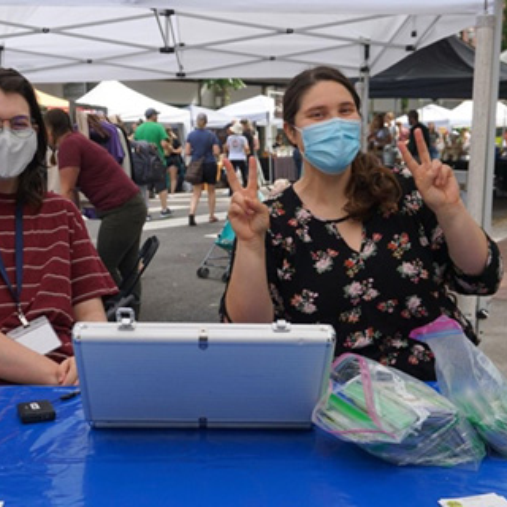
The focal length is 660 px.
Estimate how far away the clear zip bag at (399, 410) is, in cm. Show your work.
Edges: (328, 387), (484, 457)
Real size ≈ 34.3 cm
Size in pixels = sqrt((484 - 328)^2 + (457 - 387)^2) = 171 px
Distance = focal length * real size / size in pixels = 660 * 34.3 / 171 = 132.4 cm
